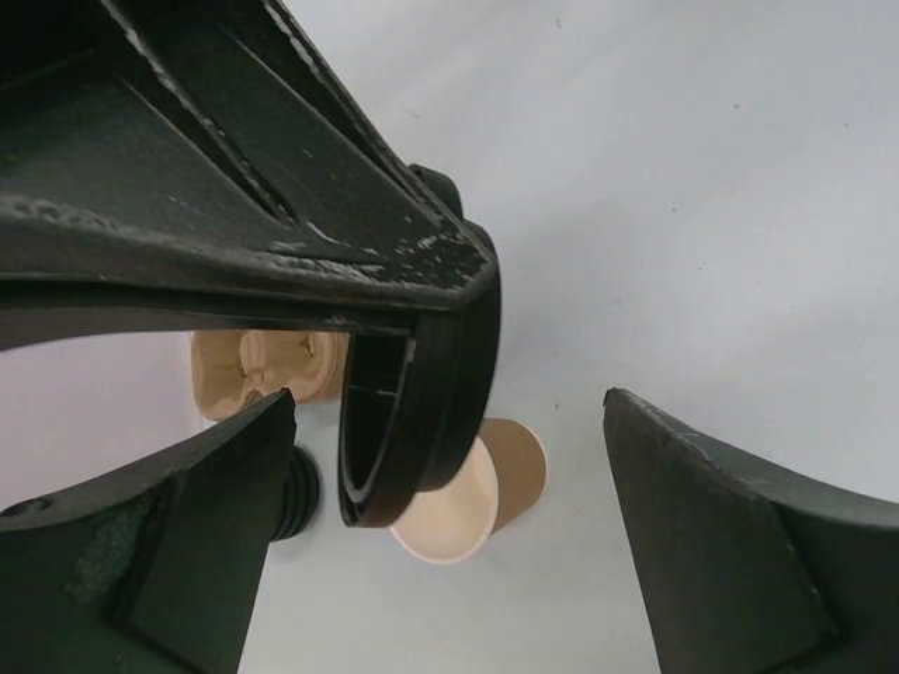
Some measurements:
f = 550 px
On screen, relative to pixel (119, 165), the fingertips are lower.
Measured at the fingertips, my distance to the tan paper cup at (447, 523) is 222 mm.
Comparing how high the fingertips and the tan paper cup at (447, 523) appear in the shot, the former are higher.
